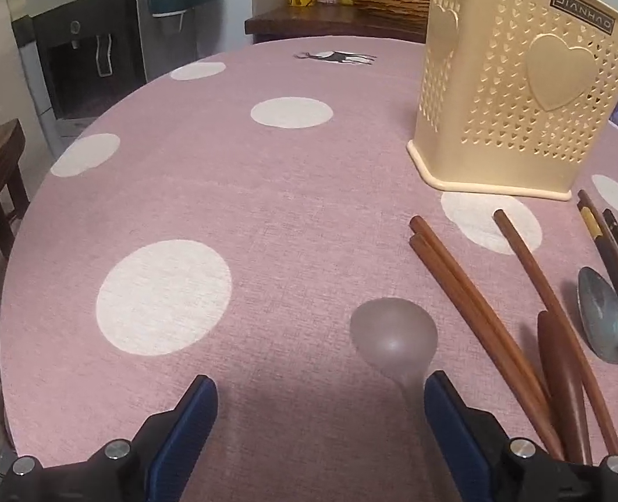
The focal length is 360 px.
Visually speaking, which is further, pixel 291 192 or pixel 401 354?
pixel 291 192

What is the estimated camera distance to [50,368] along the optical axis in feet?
0.418

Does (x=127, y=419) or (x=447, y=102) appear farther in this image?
(x=447, y=102)

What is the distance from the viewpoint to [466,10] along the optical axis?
0.451 feet

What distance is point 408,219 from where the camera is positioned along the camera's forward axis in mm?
197

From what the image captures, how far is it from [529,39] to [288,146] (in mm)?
176

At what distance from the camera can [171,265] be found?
171mm

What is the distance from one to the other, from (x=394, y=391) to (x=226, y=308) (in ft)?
0.262

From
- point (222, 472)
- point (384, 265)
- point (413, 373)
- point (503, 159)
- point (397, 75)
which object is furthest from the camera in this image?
point (397, 75)

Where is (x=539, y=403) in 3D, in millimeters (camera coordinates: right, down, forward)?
(97, 62, 116)

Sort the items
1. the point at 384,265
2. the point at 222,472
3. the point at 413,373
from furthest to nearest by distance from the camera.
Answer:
the point at 384,265 → the point at 413,373 → the point at 222,472

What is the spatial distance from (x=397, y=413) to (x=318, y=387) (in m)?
0.032

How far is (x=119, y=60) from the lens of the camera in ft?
2.015

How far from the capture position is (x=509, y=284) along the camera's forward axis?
16.5 cm

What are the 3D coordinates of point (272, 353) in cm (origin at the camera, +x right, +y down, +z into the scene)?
(-1.5, 4.1, 13.9)

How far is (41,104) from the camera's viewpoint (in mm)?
676

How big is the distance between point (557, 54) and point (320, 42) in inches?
16.79

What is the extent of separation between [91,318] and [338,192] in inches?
6.05

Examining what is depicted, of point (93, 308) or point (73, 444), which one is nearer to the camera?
point (73, 444)

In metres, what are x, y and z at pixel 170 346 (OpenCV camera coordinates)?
(-0.059, 0.039, 0.140)

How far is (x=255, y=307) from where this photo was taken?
15.4 centimetres

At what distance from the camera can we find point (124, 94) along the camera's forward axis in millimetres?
678

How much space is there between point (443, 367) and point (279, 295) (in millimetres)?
79
